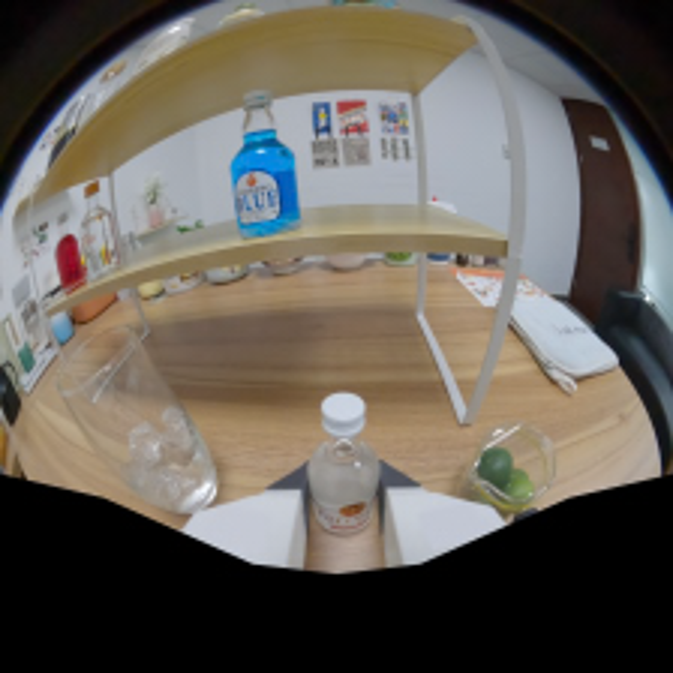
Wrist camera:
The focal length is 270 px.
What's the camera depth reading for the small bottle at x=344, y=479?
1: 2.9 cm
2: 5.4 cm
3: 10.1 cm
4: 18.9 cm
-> 3
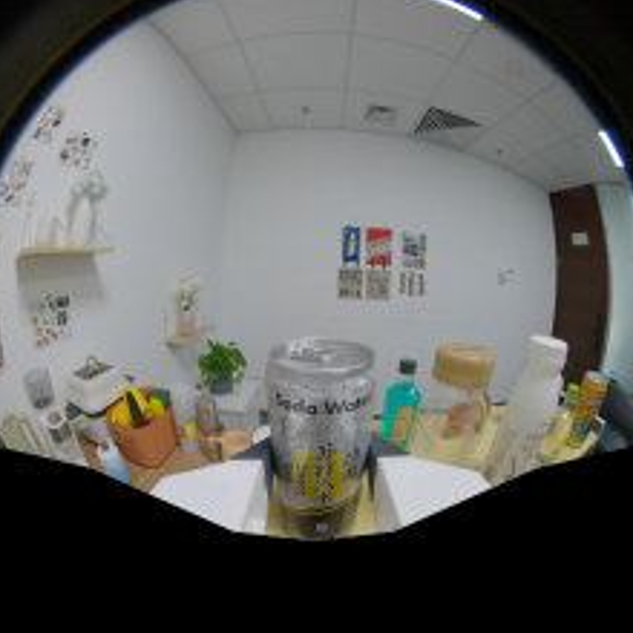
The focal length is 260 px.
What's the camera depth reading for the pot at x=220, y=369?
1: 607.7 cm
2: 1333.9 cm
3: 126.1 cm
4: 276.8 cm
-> 3
